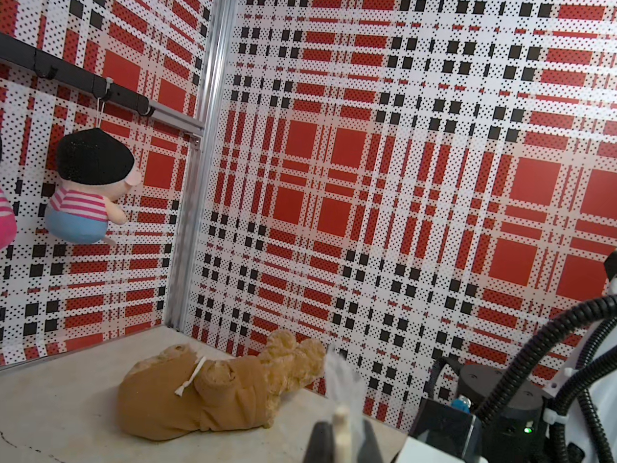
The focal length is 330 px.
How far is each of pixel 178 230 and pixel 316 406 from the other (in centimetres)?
51.8

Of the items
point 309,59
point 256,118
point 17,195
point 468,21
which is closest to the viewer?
point 17,195

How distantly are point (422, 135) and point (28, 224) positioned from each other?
0.708 metres

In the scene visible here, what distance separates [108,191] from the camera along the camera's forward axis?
58.0cm

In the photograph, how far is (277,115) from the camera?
78.0cm

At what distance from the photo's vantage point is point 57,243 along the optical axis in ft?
2.087

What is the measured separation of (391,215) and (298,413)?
39.6 centimetres

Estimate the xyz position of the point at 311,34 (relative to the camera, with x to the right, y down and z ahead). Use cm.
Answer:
(1.2, -39.8, 74.7)

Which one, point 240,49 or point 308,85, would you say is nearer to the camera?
point 308,85

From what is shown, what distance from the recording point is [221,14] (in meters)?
0.813

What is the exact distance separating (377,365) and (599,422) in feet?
1.511

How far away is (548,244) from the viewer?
55.4 cm

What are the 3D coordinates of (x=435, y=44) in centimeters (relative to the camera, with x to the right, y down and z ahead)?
(25.0, -33.9, 64.2)

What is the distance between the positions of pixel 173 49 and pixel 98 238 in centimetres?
40.5

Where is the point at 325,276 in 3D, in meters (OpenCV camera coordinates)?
(0.041, 0.095, 0.732)

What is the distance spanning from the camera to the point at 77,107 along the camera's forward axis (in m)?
0.610

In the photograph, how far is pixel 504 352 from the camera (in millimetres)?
581

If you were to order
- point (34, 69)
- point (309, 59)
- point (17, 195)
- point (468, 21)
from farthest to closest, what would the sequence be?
point (309, 59) > point (468, 21) > point (17, 195) > point (34, 69)

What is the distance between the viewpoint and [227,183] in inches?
32.92

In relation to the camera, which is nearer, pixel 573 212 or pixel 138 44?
pixel 573 212

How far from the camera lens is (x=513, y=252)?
0.577 m

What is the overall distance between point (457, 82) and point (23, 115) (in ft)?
2.371

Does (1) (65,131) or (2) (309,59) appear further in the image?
(2) (309,59)
